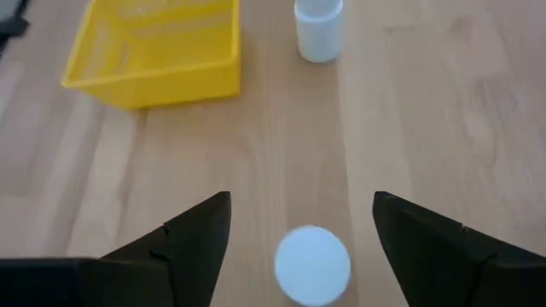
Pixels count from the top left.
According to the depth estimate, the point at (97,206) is 9.6 inches from the camera.
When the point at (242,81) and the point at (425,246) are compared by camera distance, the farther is the point at (242,81).
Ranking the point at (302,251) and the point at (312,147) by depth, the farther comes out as the point at (312,147).
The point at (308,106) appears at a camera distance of 9.7 inches.
